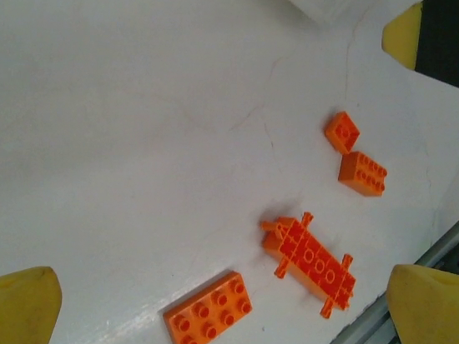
The orange-red lego at (212, 311) is approximately 33 mm in width.
Measured from the camera, the orange-red lego at (212, 311) is 230 mm away.
The object referred to as the orange-red lego at (212, 311) is roughly 64 mm long.
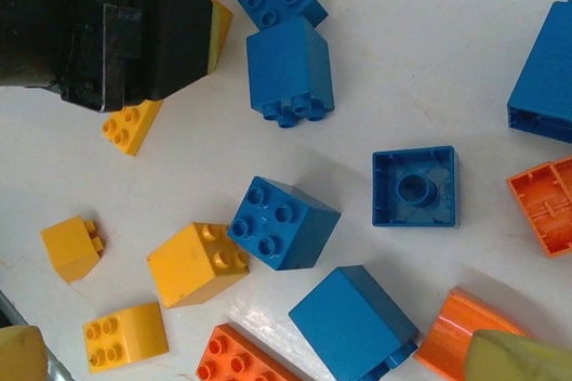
The blue brick at (354, 326) is approximately 46 mm in width.
Measured from the camera, the blue brick at (354, 326) is 169 mm away.
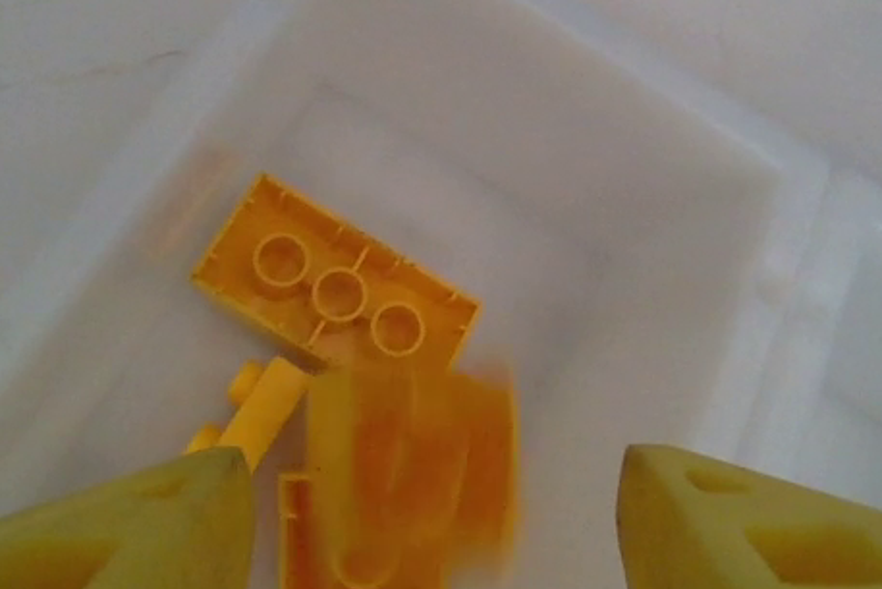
The small yellow plastic brick at (307, 277) is approximately 31 mm in width.
Measured from the camera, the small yellow plastic brick at (307, 277) is 181 mm away.
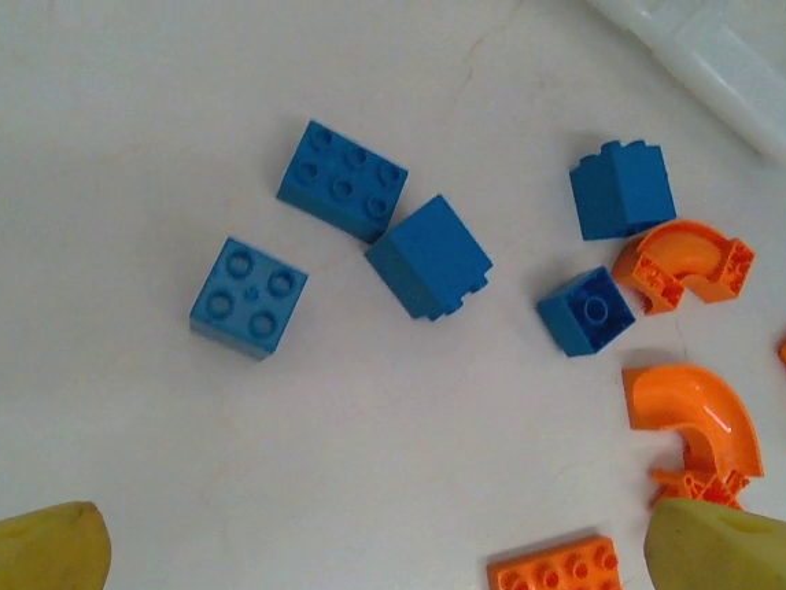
The smaller blue brick at (336, 181) is approximately 47 mm in width.
Measured from the camera, the smaller blue brick at (336, 181) is 220 mm away.
